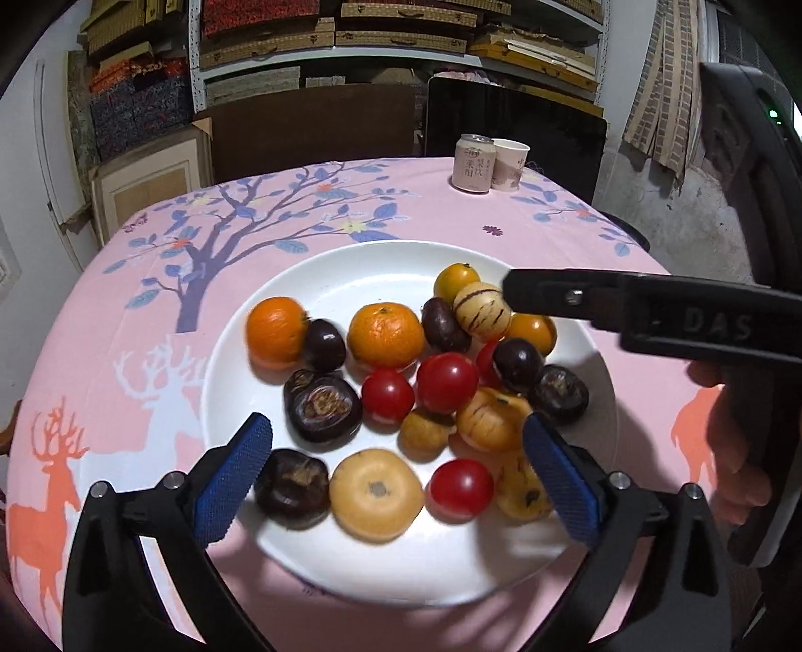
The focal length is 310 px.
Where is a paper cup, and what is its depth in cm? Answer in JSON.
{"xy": [511, 155], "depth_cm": 41.9}
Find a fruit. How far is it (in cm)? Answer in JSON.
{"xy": [276, 324], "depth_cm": 17.0}
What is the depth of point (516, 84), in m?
1.035
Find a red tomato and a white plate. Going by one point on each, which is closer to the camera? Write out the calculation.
Red tomato: pixel (446, 376), depth ≈ 14.6 cm
White plate: pixel (435, 564), depth ≈ 11.8 cm
Depths: 11.8 < 14.6
Closer to the camera: white plate
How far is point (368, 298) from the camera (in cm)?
24.8
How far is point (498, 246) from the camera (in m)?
0.340
